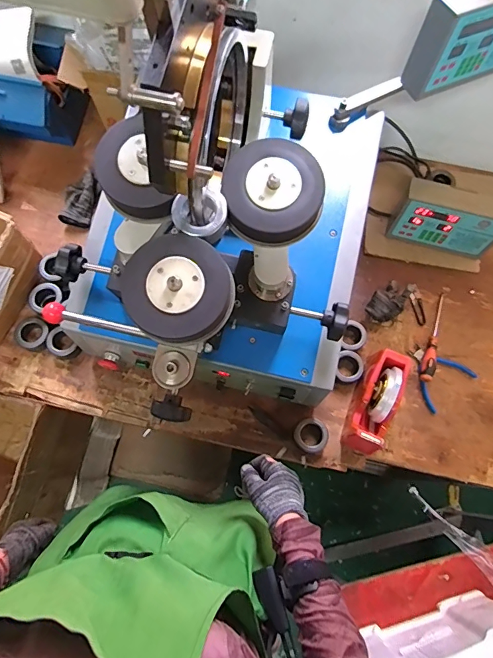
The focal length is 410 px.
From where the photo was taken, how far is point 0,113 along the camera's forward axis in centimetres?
91.6

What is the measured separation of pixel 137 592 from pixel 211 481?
3.627 ft

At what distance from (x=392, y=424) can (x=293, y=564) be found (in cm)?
46.8

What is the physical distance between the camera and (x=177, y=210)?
0.527 m

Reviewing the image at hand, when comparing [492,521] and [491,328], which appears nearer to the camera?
[491,328]

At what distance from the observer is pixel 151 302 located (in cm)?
50.1

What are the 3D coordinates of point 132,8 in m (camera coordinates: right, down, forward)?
(-0.057, -0.162, 0.208)

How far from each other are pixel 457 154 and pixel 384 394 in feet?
2.189

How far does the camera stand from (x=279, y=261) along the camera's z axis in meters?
0.612

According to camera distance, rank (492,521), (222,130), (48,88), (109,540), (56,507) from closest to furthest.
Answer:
(109,540), (222,130), (48,88), (56,507), (492,521)

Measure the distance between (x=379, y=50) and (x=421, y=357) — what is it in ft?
2.126

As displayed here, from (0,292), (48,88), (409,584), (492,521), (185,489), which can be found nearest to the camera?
(409,584)

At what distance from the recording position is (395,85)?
77.8cm

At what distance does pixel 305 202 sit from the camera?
1.747 ft

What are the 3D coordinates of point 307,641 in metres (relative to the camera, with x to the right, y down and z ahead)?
(0.066, 0.338, 0.445)

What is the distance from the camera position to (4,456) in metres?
1.096

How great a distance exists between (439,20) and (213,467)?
1298mm

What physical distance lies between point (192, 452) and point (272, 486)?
92.0 centimetres

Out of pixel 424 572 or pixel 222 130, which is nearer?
pixel 222 130

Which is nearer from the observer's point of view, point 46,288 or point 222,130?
point 222,130

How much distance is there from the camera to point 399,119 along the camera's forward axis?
92.7 centimetres

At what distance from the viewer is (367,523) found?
140.1cm

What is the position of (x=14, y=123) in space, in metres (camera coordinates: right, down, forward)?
(-0.520, -0.460, 0.924)
